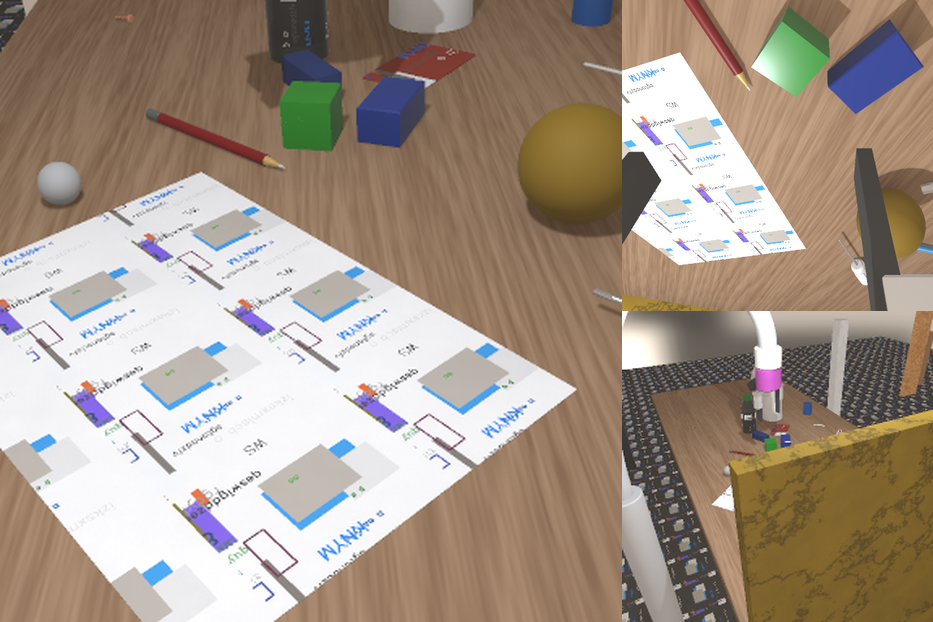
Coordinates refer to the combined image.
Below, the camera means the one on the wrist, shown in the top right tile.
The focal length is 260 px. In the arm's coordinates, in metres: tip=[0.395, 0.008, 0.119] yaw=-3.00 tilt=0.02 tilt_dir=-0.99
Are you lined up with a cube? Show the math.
Cube: pixel (793, 53)
Spot straight below the gripper: (782, 65)
Gap right in the picture ≈ 0.007 m
Gap up in the picture ≈ 0.008 m
Picture right, in the arm's axes = (cos(yaw), sin(yaw)) = (cos(-3.00), sin(-3.00)) = (-0.990, -0.141)
Picture up, in the arm's axes = (-sin(yaw), cos(yaw)) = (0.141, -0.990)
Move = gap right × picture right + gap up × picture up = 0.007 × (-0.990, -0.141) + 0.008 × (0.141, -0.990) = (-0.006, -0.009) m
New position = tip + move = (0.395, 0.008) + (-0.006, -0.009) = (0.389, -0.001) m
Distance to move = √((-0.006)² + (-0.009)²) = 0.011 m
Lined up (within 0.02 m)? 0.011 < 0.02, so yes
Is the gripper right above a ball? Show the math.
Ball: pixel (902, 221)
Spot straight below the gripper: (782, 65)
Gap right in the picture ≈ 0.093 m
Gap up in the picture ≈ -0.142 m
Picture right, in the arm's axes = (cos(yaw), sin(yaw)) = (cos(-3.00), sin(-3.00)) = (-0.990, -0.141)
Picture up, in the arm's axes = (-sin(yaw), cos(yaw)) = (0.141, -0.990)
Move = gap right × picture right + gap up × picture up = 0.093 × (-0.990, -0.141) + (-0.142) × (0.141, -0.990) = (-0.112, 0.127) m
New position = tip + move = (0.395, 0.008) + (-0.112, 0.127) = (0.283, 0.135) m
Distance to move = √((-0.112)² + 0.127²) = 0.169 m
Lined up (within 0.02 m)? 0.169 ≥ 0.02, so no
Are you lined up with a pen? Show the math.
Pen: pixel (696, 8)
Spot straight below the gripper: (782, 65)
Gap right in the picture ≈ -0.055 m
Gap up in the picture ≈ 0.028 m
Picture right, in the arm's axes = (cos(yaw), sin(yaw)) = (cos(-3.00), sin(-3.00)) = (-0.990, -0.141)
Picture up, in the arm's axes = (-sin(yaw), cos(yaw)) = (0.141, -0.990)
Move = gap right × picture right + gap up × picture up = -0.055 × (-0.990, -0.141) + 0.028 × (0.141, -0.990) = (0.058, -0.020) m
New position = tip + move = (0.395, 0.008) + (0.058, -0.020) = (0.453, -0.012) m
Distance to move = √(0.058² + (-0.020)²) = 0.061 m
Lined up (within 0.02 m)? 0.061 ≥ 0.02, so no
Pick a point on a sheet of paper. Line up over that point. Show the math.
Sheet of paper: pixel (688, 160)
Spot straight below the gripper: (782, 65)
Gap right in the picture ≈ -0.112 m
Gap up in the picture ≈ -0.112 m
Picture right, in the arm's axes = (cos(yaw), sin(yaw)) = (cos(-3.00), sin(-3.00)) = (-0.990, -0.141)
Picture up, in the arm's axes = (-sin(yaw), cos(yaw)) = (0.141, -0.990)
Move = gap right × picture right + gap up × picture up = -0.112 × (-0.990, -0.141) + (-0.112) × (0.141, -0.990) = (0.095, 0.127) m
New position = tip + move = (0.395, 0.008) + (0.095, 0.127) = (0.490, 0.135) m
Distance to move = √(0.095² + 0.127²) = 0.159 m
Lined up before the move (within 0.02 m)? 0.159 ≥ 0.02, so no
